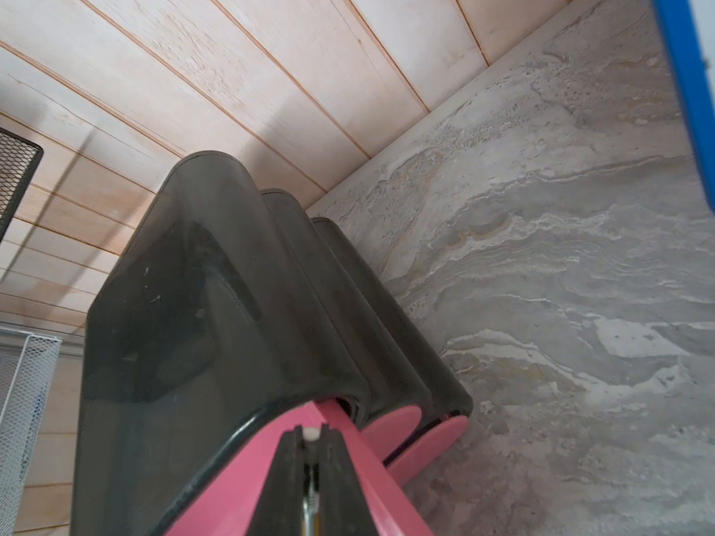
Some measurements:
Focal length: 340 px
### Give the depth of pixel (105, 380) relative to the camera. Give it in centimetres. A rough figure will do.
19

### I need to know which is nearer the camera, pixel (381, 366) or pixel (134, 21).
pixel (381, 366)

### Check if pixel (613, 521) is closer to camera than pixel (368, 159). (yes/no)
yes

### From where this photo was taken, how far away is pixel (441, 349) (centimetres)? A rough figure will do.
28

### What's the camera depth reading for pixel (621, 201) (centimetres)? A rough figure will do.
24

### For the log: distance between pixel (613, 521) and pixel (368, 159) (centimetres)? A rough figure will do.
34

